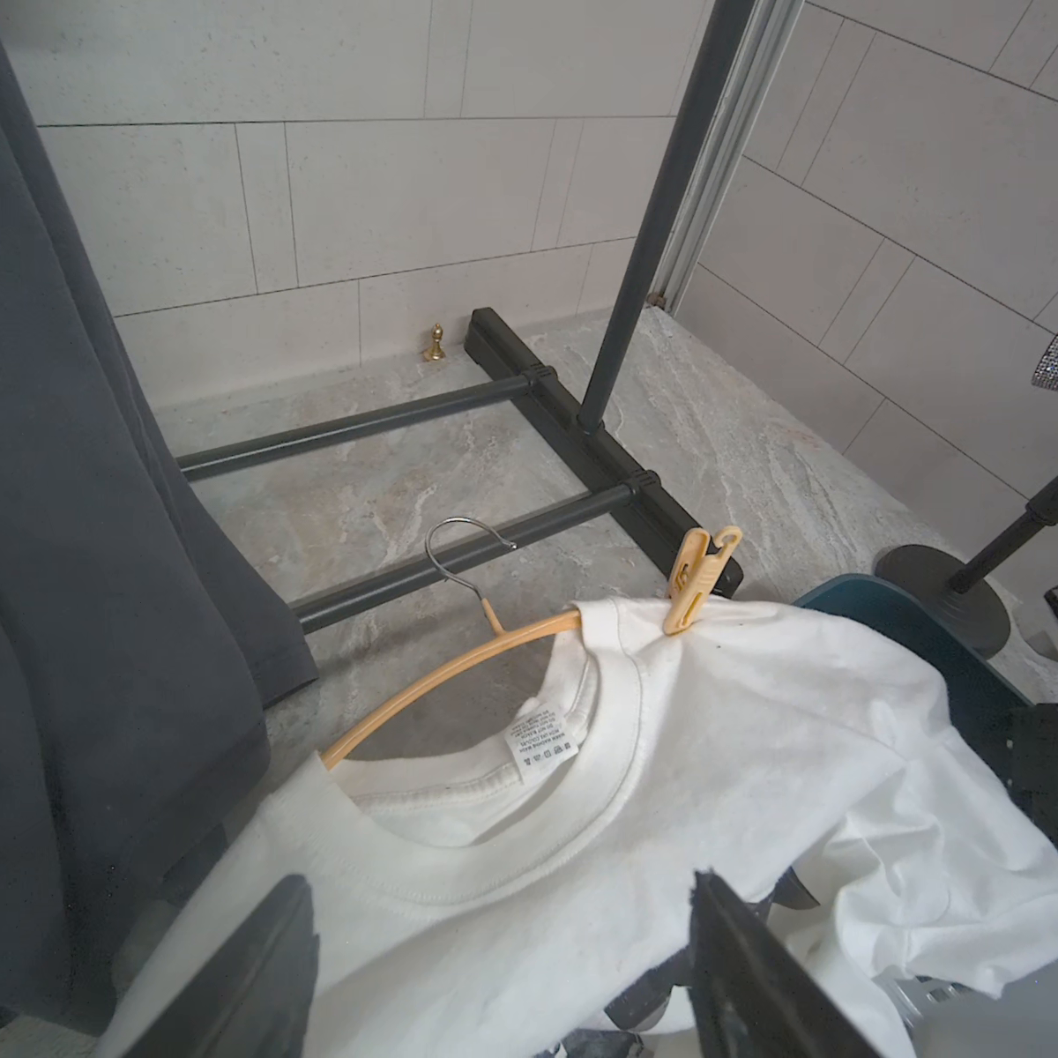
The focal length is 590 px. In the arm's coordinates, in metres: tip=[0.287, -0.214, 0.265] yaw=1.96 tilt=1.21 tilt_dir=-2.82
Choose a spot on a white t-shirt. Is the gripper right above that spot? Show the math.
White t-shirt: pixel (733, 734)
Where the gripper would land: (433, 1010)
Offset right in the picture ≈ 0.134 m
Offset up in the picture ≈ 0.102 m
Picture right, in the arm's axes = (cos(yaw), sin(yaw)) = (cos(1.96), sin(1.96)) = (-0.379, 0.925)
Picture up, in the arm's axes = (-sin(yaw), cos(yaw)) = (-0.925, -0.379)
Move = offset right * picture right + offset up * picture up = 0.134 * (-0.379, 0.925) + 0.102 * (-0.925, -0.379) = (-0.145, 0.085) m
New position = tip + move = (0.287, -0.214) + (-0.145, 0.085) = (0.142, -0.129) m
Length of the move = sqrt((-0.145)^2 + 0.085^2) = 0.168 m
Lined up (within 0.02 m)? 0.168 >= 0.02, so no
